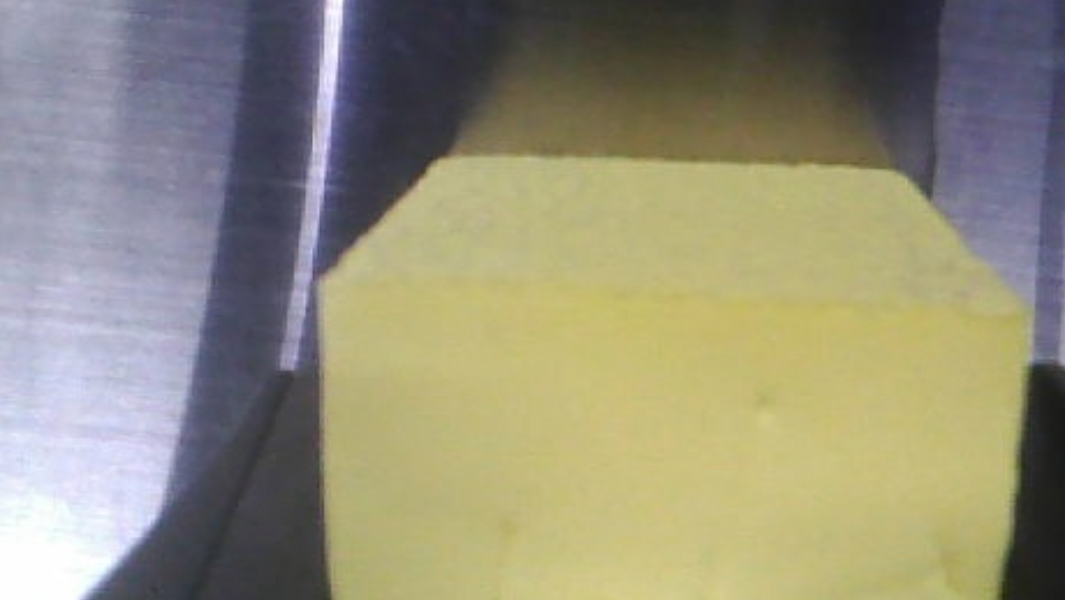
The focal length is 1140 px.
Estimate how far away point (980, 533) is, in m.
0.08
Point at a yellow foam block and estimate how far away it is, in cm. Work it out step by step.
Pixel: (672, 422)
Opposite edges: (325, 443), (1015, 443)
Span in the image = 1015 - 325 = 690 px
Real span ≈ 4.6 cm
Depth = focal length · real span / span in the image = 1140 · 4.6 / 690 = 7.6 cm
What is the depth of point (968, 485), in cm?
7.7
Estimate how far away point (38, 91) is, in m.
0.13
